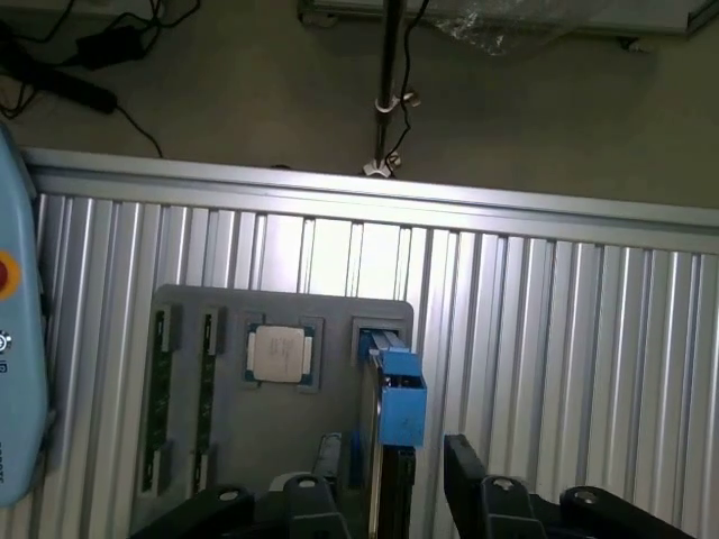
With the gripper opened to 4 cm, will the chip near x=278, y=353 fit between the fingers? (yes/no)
No.
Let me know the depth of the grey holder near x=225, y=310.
34.9 cm.
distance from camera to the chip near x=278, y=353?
33.4 cm.
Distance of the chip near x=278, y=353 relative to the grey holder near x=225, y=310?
5.6 cm.
